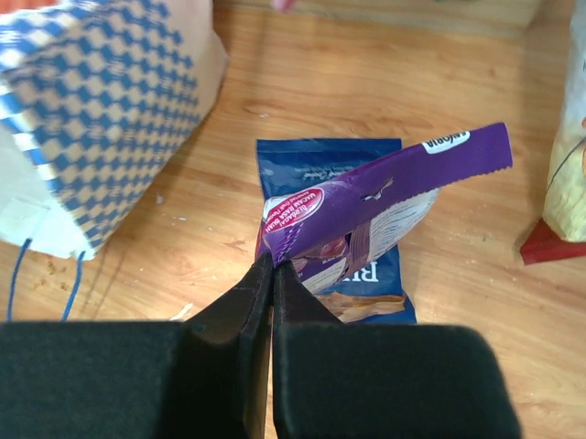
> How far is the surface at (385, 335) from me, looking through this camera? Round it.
3 centimetres
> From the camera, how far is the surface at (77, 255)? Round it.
39 centimetres
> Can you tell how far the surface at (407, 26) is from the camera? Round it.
38 centimetres
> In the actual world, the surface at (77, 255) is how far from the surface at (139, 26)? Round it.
25 centimetres
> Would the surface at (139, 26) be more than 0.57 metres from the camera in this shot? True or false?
false
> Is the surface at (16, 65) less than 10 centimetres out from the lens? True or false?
false
